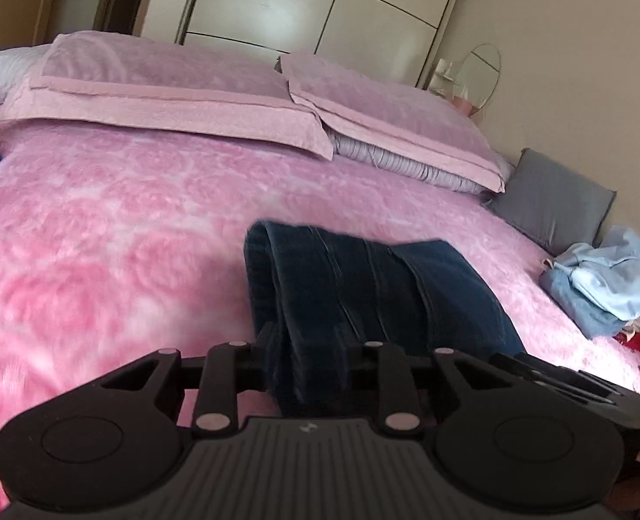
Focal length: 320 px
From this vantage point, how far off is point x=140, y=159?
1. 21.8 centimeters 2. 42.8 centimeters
2.
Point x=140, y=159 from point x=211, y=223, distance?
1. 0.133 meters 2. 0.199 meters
2.
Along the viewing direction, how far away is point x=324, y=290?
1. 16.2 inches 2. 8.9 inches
2.
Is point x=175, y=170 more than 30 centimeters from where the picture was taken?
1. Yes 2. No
1.
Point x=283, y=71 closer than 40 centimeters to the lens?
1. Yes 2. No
2.
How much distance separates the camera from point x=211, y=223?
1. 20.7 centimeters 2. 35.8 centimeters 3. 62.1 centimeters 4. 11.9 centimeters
2.
